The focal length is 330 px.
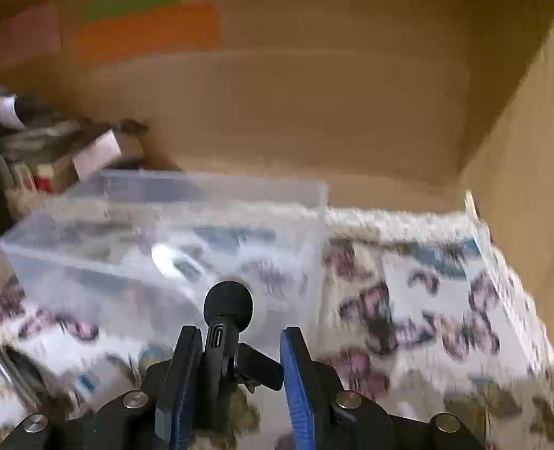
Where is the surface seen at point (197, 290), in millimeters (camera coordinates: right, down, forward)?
(-43, 35, 176)

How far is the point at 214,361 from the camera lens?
0.108m

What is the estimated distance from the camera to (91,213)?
1.100 ft

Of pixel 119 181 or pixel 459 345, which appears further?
pixel 119 181

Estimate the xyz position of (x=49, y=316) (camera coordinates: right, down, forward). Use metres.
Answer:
(-0.195, 0.076, 0.228)

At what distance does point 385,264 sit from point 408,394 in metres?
0.146

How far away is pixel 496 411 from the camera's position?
164 millimetres

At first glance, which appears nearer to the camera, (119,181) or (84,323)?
(84,323)

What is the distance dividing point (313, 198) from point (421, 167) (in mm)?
195

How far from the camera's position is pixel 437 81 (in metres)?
0.351

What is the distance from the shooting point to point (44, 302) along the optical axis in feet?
0.756

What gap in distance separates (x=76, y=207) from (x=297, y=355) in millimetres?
307

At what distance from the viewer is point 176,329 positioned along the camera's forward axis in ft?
0.661

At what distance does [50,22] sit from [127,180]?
297 millimetres

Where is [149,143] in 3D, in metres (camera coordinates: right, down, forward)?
(-0.173, -0.116, 0.425)

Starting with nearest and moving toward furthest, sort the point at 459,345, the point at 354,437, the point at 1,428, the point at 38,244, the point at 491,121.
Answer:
the point at 354,437 → the point at 1,428 → the point at 459,345 → the point at 38,244 → the point at 491,121

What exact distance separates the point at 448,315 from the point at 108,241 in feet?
1.174

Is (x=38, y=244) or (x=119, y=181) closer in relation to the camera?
(x=38, y=244)

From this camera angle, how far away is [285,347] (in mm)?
108

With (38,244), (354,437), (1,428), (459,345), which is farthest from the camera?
(38,244)

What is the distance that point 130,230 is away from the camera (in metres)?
0.360

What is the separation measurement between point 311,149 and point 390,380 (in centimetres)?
29.6

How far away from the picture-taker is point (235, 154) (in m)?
0.427
